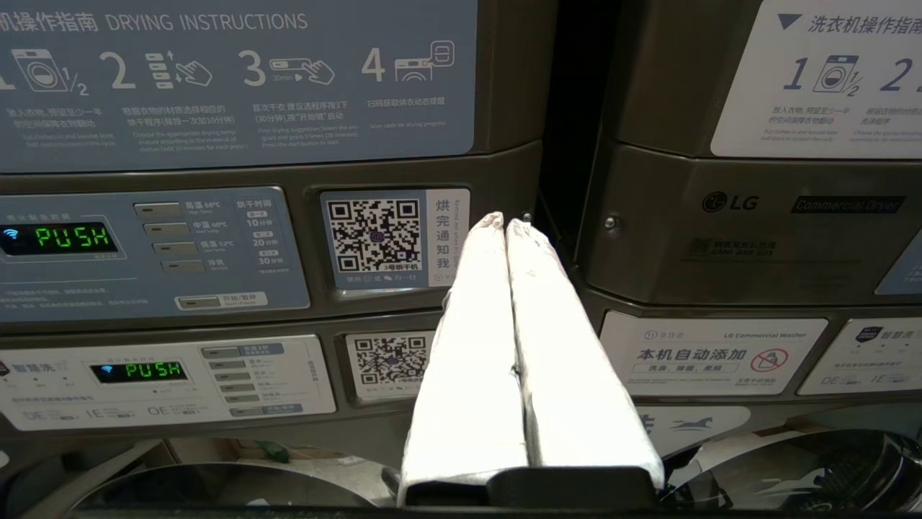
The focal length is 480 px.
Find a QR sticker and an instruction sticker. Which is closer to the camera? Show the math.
QR sticker: pixel (376, 225), depth ≈ 32.8 cm
Instruction sticker: pixel (680, 357), depth ≈ 43.0 cm
Depths: 32.8 < 43.0
Closer: QR sticker
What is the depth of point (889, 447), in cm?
59.0
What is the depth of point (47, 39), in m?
0.234
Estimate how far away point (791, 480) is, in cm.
62.5
